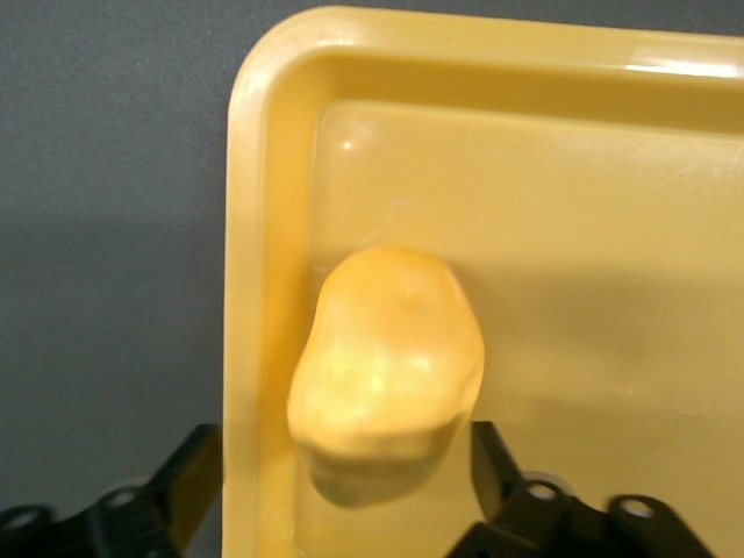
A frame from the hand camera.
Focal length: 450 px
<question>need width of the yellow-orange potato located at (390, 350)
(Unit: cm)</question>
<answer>roughly 7.0 cm</answer>
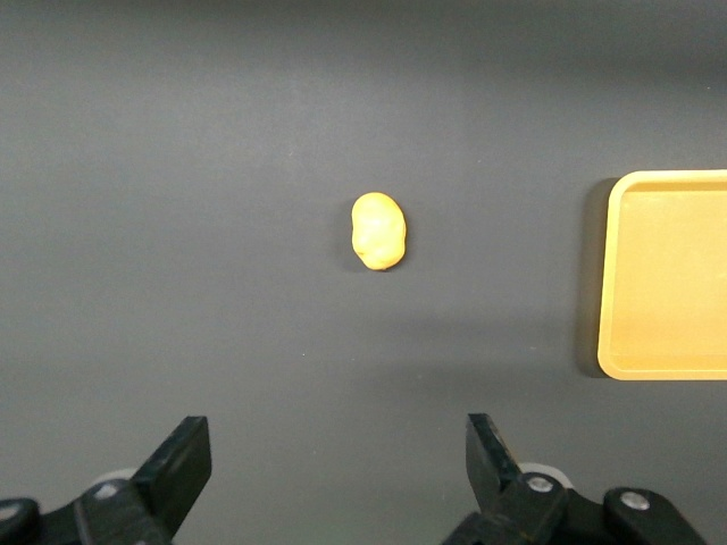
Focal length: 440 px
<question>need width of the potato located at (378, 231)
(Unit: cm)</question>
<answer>roughly 6.4 cm</answer>
